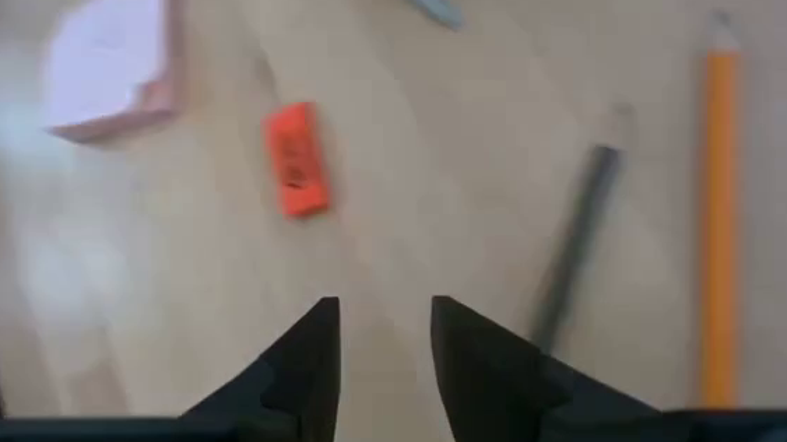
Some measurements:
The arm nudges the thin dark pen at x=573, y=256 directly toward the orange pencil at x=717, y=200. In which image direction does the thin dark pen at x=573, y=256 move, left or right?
right
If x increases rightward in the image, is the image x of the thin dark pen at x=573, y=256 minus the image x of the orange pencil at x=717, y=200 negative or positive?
negative
